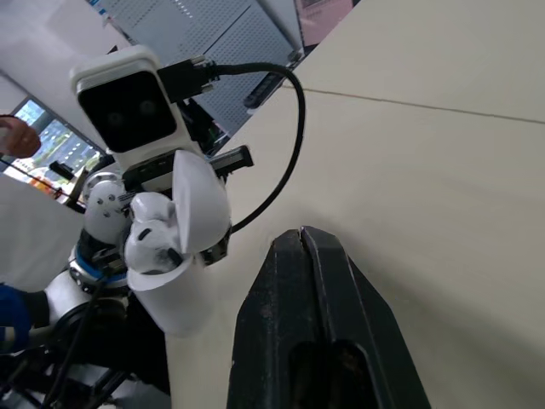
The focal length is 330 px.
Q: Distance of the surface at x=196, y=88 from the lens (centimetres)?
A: It's roughly 18.3 cm from the lens.
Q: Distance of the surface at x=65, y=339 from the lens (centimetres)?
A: It's roughly 33.3 cm from the lens.
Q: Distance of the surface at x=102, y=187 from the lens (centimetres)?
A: It's roughly 28.7 cm from the lens.
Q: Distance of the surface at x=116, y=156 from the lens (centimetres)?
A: It's roughly 18.8 cm from the lens.
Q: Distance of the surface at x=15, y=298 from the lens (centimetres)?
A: It's roughly 32.5 cm from the lens.
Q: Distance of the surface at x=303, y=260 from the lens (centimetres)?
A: It's roughly 7.6 cm from the lens.
